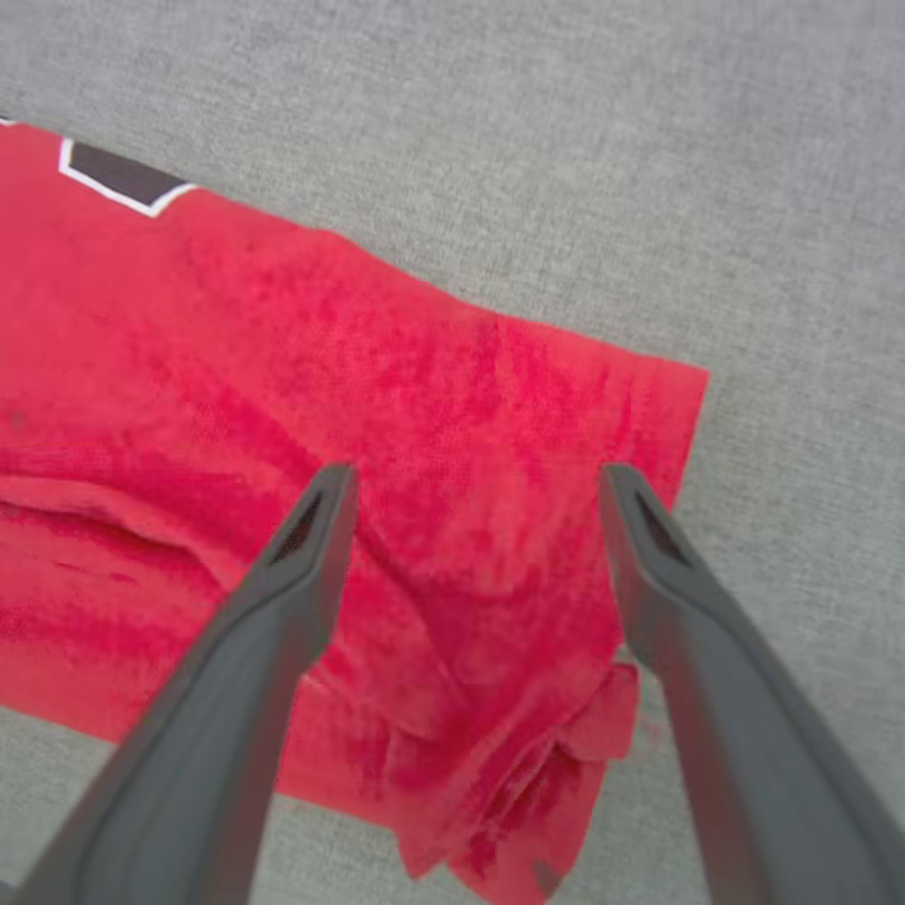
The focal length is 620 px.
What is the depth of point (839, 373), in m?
0.17
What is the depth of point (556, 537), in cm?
15.7
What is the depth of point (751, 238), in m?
0.17
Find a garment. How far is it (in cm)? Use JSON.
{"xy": [42, 376], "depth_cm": 16.6}
